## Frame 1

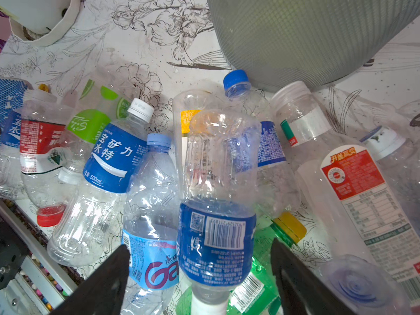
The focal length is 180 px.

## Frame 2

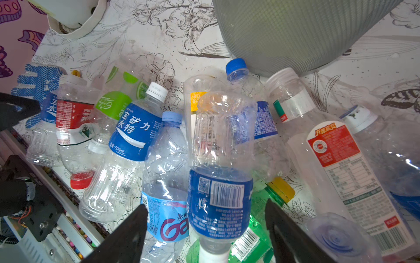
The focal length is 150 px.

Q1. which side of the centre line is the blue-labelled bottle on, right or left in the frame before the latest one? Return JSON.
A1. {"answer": "left"}

